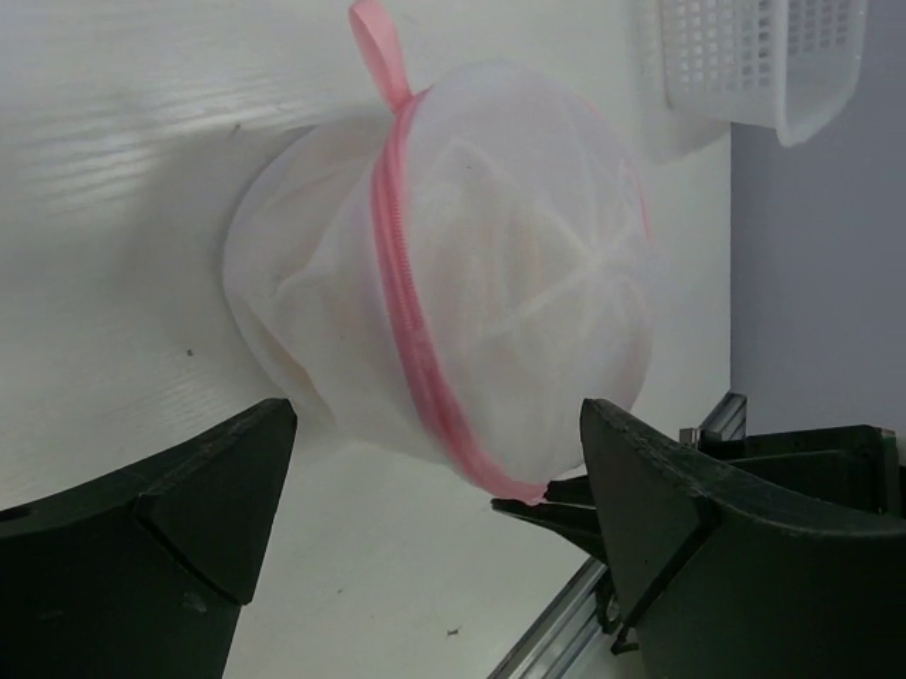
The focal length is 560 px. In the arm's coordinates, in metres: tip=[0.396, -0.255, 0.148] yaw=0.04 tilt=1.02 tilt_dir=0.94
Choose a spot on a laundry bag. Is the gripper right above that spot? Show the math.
Laundry bag: pixel (496, 269)
Spot straight below the gripper: (409, 400)
Error right in the image ≈ 0.029 m
Error up in the image ≈ 0.036 m
Image right, in the arm's axes = (cos(yaw), sin(yaw)) = (cos(0.04), sin(0.04)) = (0.999, 0.040)
Image up, in the arm's axes = (-sin(yaw), cos(yaw)) = (-0.040, 0.999)
Move = error right × image right + error up × image up = 0.029 × (0.999, 0.040) + 0.036 × (-0.040, 0.999) = (0.028, 0.037) m
Goal = tip + move = (0.396, -0.255) + (0.028, 0.037) = (0.424, -0.218) m
Length of the move = √(0.028² + 0.037²) = 0.046 m
Lined up (within 0.02 m)? 0.046 ≥ 0.02, so no
